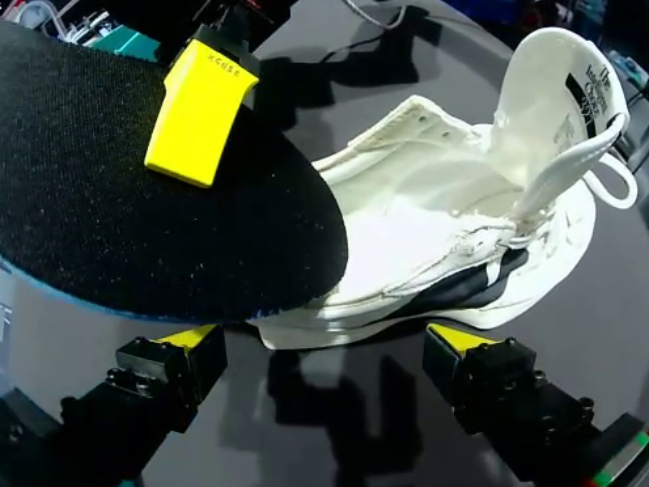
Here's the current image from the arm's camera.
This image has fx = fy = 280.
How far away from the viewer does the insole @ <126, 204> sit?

It's about 5.2cm away.

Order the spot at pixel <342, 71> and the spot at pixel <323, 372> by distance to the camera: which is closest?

The spot at pixel <323, 372> is in front.

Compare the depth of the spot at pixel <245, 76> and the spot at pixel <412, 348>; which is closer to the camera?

The spot at pixel <245, 76> is nearer.

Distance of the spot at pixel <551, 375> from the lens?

Roughly 14.1cm from the viewpoint.

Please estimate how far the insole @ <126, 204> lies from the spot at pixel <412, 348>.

I'd say 18.0cm.

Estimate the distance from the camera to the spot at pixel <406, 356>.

I'd estimate 17.2cm.

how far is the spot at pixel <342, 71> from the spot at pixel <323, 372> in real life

I get 35.5cm.

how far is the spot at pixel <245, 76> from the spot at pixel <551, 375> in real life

Looks like 26.1cm.

